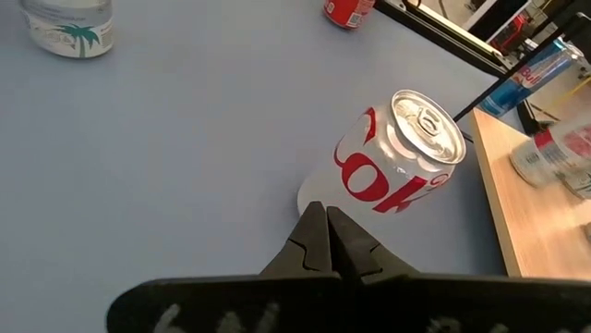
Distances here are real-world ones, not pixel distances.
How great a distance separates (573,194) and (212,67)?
1.552ft

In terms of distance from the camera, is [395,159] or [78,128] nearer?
[395,159]

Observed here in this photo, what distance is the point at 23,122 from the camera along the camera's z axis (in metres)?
0.200

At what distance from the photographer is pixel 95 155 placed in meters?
0.208

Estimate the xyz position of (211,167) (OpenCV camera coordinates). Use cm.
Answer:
(-7.0, 0.0, 24.0)

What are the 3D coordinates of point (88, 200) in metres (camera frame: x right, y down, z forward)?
(-0.137, 0.021, 0.191)

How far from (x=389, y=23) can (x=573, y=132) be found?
352mm

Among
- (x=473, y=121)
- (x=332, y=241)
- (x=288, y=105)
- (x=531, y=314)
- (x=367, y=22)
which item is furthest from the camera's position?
(x=367, y=22)

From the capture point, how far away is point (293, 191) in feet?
0.854

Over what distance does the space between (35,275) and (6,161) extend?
3.04 inches

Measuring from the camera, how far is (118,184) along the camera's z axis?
20.4 cm

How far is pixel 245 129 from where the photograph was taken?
0.276m

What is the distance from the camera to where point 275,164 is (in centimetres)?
26.8

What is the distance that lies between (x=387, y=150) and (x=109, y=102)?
21.5 cm

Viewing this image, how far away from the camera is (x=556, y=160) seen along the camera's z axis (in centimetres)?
33.2

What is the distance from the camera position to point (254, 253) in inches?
8.50

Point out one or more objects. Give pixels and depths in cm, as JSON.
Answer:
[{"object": "Diet Coke can", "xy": [397, 162], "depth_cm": 16.8}]

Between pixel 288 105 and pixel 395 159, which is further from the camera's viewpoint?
pixel 288 105
